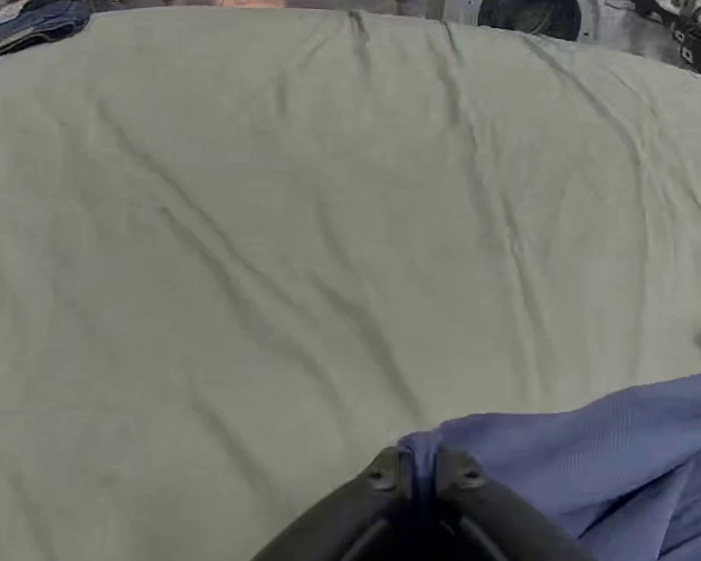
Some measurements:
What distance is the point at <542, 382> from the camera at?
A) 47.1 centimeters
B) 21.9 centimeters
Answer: B
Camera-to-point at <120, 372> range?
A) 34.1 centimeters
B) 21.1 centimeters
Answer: B
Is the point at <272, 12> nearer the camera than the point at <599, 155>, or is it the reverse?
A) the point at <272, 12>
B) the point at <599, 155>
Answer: B
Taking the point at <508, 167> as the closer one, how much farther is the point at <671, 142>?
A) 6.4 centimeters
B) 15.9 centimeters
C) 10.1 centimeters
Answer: A
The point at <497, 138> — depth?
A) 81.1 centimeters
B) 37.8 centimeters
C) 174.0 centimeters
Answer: B
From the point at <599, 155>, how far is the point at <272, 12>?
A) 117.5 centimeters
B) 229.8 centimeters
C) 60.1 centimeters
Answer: C
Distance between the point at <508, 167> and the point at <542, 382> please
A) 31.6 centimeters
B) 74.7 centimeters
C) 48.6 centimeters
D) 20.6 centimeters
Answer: D
